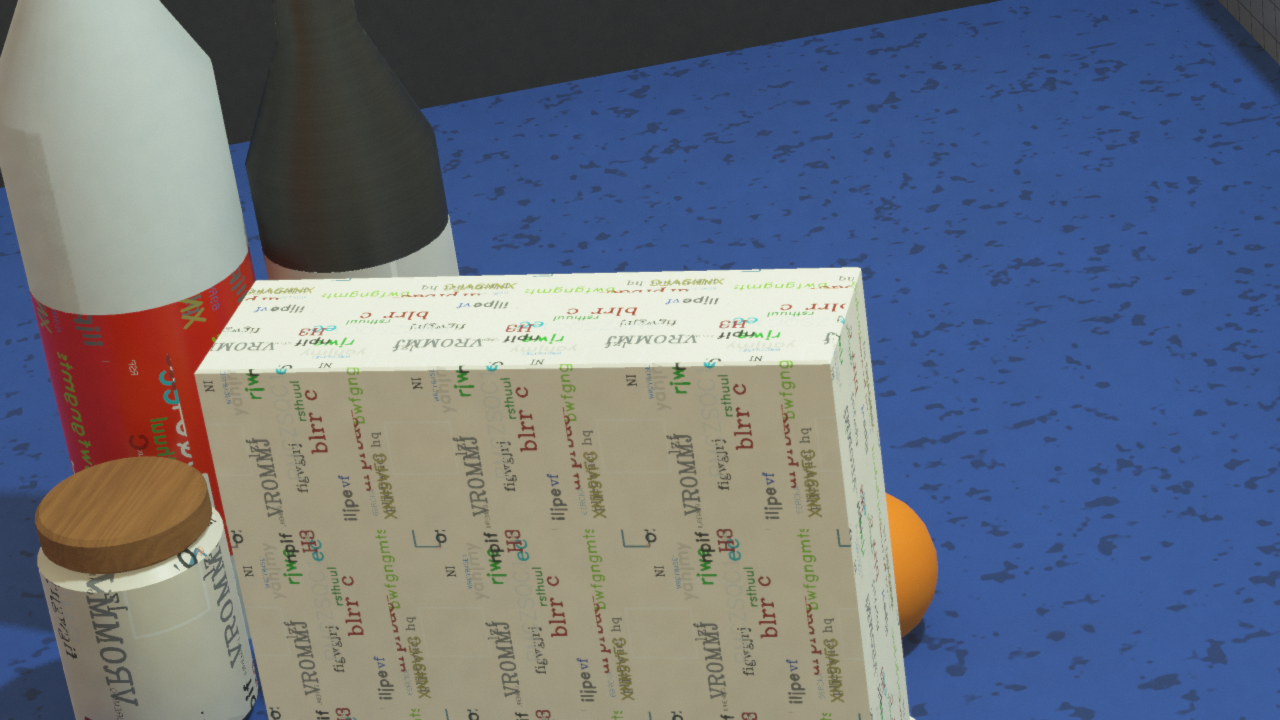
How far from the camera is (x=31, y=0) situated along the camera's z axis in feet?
4.113

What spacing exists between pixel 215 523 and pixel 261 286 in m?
0.333

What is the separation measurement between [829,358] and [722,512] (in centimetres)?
5.7

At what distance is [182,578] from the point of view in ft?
4.106

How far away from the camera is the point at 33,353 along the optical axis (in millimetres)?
1617

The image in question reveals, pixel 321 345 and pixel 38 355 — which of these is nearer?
pixel 321 345

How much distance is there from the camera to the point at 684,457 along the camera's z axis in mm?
896

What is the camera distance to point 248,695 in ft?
4.253

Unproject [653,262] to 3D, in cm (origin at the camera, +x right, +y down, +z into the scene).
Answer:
(0.7, -4.7, 161.9)

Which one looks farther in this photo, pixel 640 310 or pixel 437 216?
pixel 437 216

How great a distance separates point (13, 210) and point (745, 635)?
0.477 meters

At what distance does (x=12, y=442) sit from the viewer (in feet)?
5.044

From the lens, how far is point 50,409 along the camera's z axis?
1562 millimetres

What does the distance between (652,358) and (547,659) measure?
0.103m

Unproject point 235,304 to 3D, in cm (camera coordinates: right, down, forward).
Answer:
(-15.9, -2.2, 130.7)

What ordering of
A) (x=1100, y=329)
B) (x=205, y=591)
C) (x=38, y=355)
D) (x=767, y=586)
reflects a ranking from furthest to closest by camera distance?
(x=38, y=355), (x=1100, y=329), (x=205, y=591), (x=767, y=586)

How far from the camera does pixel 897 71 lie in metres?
1.787

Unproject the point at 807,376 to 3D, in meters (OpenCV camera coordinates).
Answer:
(0.044, 0.004, 0.876)

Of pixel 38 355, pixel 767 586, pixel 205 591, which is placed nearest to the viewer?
pixel 767 586

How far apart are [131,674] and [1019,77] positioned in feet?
2.261

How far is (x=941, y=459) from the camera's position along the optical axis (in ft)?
4.638

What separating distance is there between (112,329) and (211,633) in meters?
0.124
